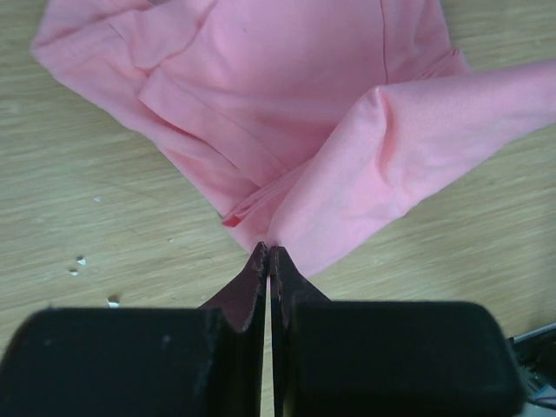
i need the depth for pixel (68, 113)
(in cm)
About 21.4 centimeters.

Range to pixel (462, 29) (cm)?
26.7 centimeters or so.

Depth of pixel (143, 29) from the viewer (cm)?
Estimated at 20.2 centimeters.

